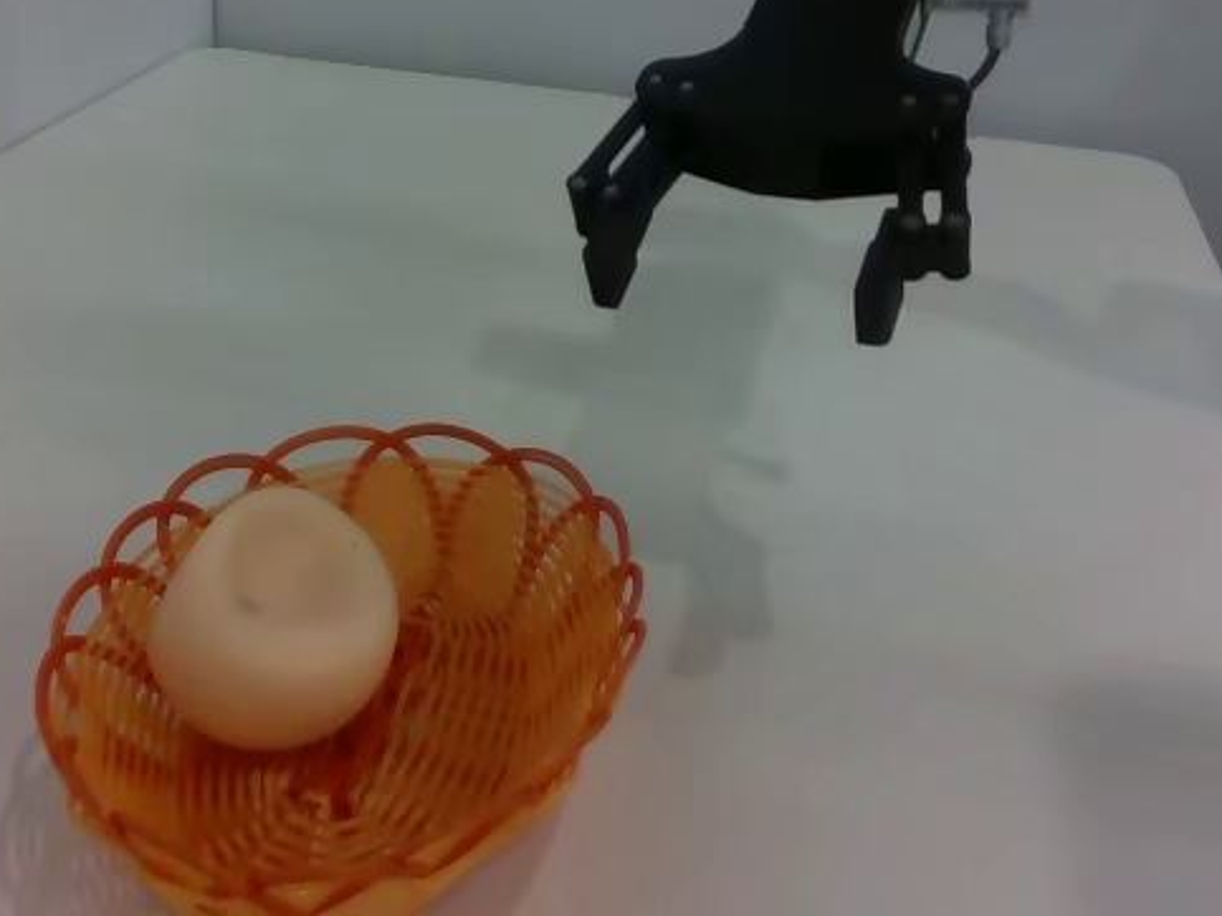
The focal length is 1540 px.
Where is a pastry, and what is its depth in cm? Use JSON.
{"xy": [277, 616], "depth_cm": 35.2}
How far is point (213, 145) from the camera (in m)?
0.777
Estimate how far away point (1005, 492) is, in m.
0.504
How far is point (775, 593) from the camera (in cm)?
44.7
